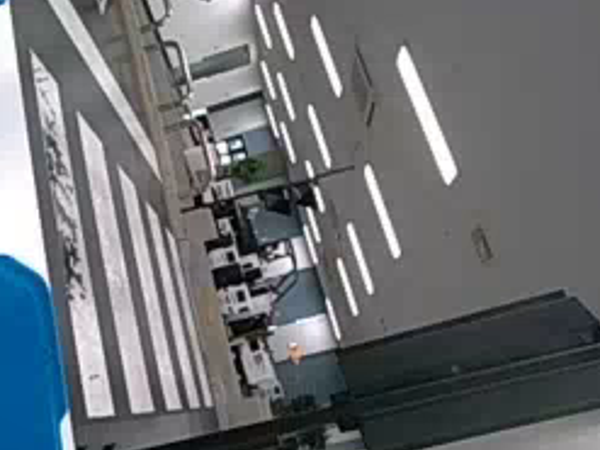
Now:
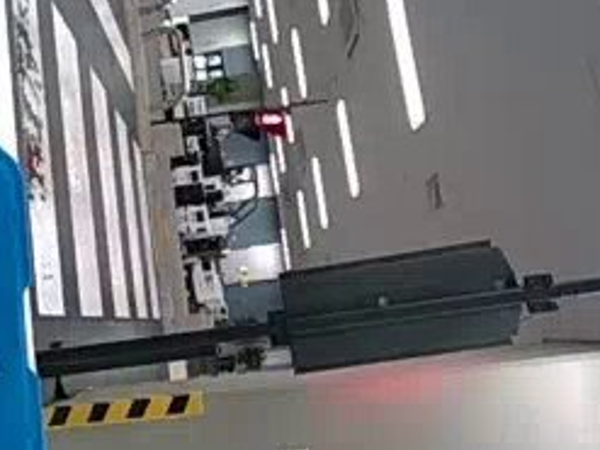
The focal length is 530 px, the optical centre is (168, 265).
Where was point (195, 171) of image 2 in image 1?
[230, 252]
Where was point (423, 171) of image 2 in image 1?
[466, 224]
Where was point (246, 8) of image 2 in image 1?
[260, 93]
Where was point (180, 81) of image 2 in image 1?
[206, 168]
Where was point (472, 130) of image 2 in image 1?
[511, 177]
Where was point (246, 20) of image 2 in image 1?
[262, 104]
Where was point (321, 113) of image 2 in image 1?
[349, 179]
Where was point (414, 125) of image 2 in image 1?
[447, 180]
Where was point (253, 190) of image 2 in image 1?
[291, 264]
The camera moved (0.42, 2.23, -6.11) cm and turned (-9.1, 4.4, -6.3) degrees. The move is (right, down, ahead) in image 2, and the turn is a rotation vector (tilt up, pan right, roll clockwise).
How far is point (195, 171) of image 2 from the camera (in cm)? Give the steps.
In image 1: (230, 252)
Lens distortion: small
Without the rotation = (230, 252) rotated by (9.1, -4.4, 6.3) degrees = (195, 172)
Parallax in y = 172 − 171 = 1 px, too small to triangulate
Depth by eye ≈ 834.2 cm
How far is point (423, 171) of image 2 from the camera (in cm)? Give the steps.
In image 1: (466, 224)
Lens distortion: small
Without the rotation = (466, 224) rotated by (9.1, -4.4, 6.3) degrees = (427, 172)
Parallax in x = 427 − 423 = 4 px, too small to triangulate
Depth by eye ≈ 447.7 cm
